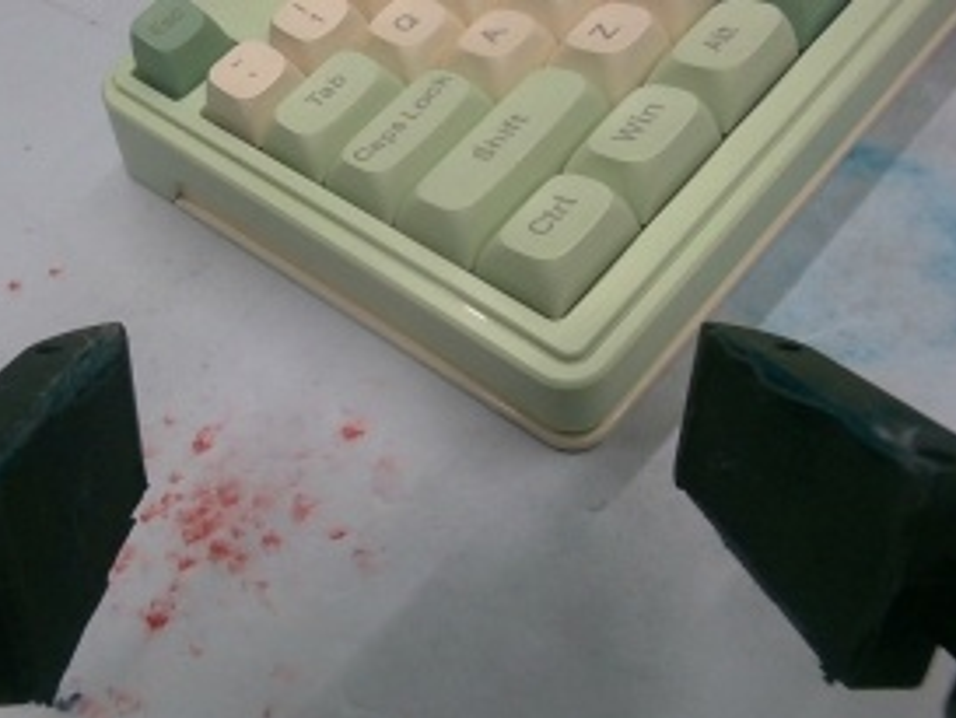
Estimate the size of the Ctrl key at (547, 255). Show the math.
Actual size ~ 2.3 cm
Edges: (511, 297), (606, 189)
Size in pixels = sqrt((606 - 511)**2 + (297 - 189)**2) = 144 px
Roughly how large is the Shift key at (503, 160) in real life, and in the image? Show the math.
Actual size ~ 4.0 cm
Edges: (426, 243), (579, 79)
Size in pixels = sqrt((579 - 426)**2 + (243 - 79)**2) = 224 px
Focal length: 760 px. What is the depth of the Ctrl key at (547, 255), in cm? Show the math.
Distance = focal length * actual size / size in pixels = 760 * 2.3 / 144 = 12.1 cm
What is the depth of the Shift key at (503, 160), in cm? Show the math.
Distance = focal length * actual size / size in pixels = 760 * 4.0 / 224 = 13.6 cm
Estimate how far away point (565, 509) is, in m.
0.13
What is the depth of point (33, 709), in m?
0.14
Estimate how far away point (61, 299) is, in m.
0.19
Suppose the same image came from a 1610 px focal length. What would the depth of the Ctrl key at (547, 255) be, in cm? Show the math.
Distance = focal length * actual size / size in pixels = 1610 * 2.3 / 144 = 25.7 cm
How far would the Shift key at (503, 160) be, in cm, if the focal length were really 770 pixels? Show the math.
Distance = focal length * actual size / size in pixels = 770 * 4.0 / 224 = 13.8 cm
